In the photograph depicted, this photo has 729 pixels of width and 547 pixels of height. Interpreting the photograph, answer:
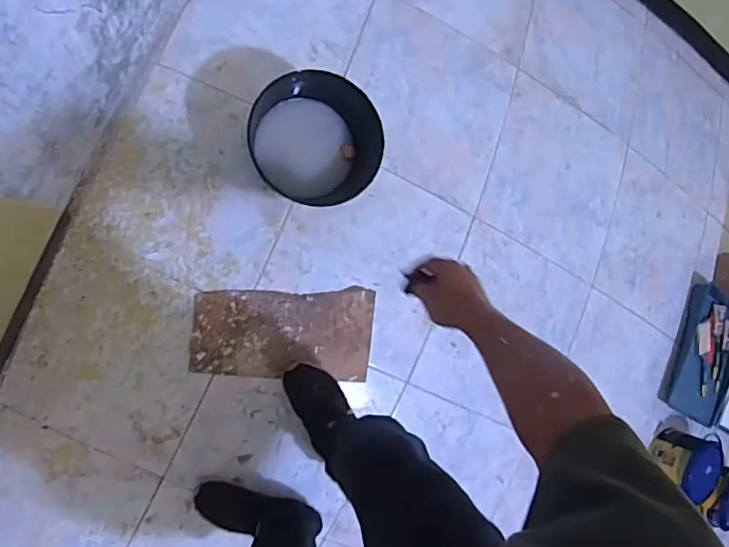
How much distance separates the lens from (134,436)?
1.088 metres

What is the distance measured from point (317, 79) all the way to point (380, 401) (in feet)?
2.164

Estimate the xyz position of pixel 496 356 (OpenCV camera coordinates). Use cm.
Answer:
(13.5, 8.0, 57.8)

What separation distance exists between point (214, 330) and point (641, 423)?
3.812 feet

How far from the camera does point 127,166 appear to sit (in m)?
1.081

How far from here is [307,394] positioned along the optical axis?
118.3 cm

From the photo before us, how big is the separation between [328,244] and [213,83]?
401 millimetres

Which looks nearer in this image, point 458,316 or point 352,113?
point 458,316

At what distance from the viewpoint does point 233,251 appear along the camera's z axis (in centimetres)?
114.4

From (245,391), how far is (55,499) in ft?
1.527

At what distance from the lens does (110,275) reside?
3.524 feet

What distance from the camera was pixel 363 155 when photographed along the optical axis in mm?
1039

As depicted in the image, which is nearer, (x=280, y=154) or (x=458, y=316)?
(x=458, y=316)

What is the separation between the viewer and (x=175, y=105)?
3.600 ft

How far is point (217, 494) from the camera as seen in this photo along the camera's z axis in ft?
3.666

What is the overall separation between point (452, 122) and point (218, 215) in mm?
562

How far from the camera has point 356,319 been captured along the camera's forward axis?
1.227 m

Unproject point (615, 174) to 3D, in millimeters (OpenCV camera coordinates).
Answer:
(670, -235, 1422)

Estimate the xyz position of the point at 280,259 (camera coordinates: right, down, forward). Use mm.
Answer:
(-169, -29, 1186)

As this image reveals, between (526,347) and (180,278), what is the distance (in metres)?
0.770
